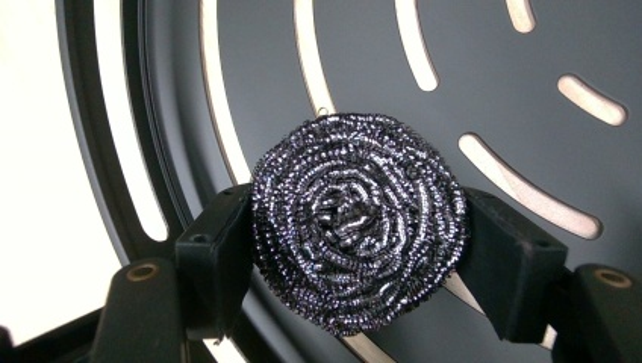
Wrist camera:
Q1. Say whether the dark metal corner caddy near 483,68 sits closer to the lens than point 18,171 does.
A1. Yes

Q2. Give me the direct distance from point 358,153 to the dark metal corner caddy near 483,68. A rough figure will do. Spell it out.
A2. Eight centimetres

Q3. Distance of point 256,150 from the lens? A rough figure will do. Spell it out.
A3. Thirteen centimetres

Q4. Depth of point 102,217 from the viewer? A rough figure will do. Spell it out.
A4. Fourteen centimetres

Q5. At what distance from the camera does point 358,153 appear? A rough figure will do. Spell it out.
A5. Eight centimetres

